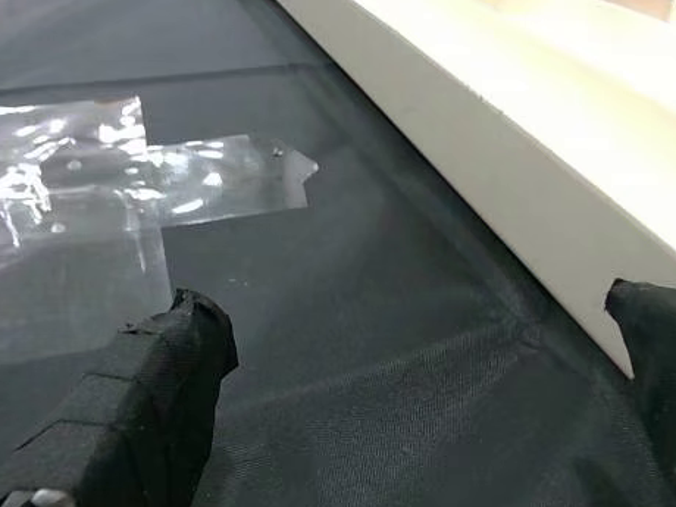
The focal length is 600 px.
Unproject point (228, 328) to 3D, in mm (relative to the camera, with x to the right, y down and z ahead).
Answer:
(-19, 13, 106)

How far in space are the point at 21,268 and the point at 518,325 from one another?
0.141 metres

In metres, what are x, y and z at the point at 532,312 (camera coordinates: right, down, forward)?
(0.055, 0.017, 0.166)

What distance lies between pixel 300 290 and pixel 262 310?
0.013m

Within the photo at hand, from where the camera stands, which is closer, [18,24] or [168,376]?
[168,376]

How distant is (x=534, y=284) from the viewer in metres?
0.171

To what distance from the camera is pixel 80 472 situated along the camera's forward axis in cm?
6.3

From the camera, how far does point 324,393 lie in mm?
145

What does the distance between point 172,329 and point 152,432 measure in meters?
0.016

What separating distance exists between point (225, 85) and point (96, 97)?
0.057 m

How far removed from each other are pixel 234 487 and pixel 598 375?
0.092m

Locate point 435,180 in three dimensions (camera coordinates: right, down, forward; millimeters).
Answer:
(36, -27, 217)

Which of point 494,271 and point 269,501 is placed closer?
point 269,501

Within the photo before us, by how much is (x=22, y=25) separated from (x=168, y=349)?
344mm

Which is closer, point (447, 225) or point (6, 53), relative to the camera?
point (447, 225)

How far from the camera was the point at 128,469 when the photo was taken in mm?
69

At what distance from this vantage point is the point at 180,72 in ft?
0.995

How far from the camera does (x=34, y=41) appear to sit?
0.332m

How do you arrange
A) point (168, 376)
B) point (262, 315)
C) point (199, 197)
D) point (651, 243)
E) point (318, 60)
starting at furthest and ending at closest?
point (318, 60), point (199, 197), point (262, 315), point (651, 243), point (168, 376)

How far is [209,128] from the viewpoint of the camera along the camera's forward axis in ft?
0.835

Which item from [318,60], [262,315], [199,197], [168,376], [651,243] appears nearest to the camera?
[168,376]

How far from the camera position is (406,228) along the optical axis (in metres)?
0.200

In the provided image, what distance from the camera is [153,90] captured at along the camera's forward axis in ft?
0.938
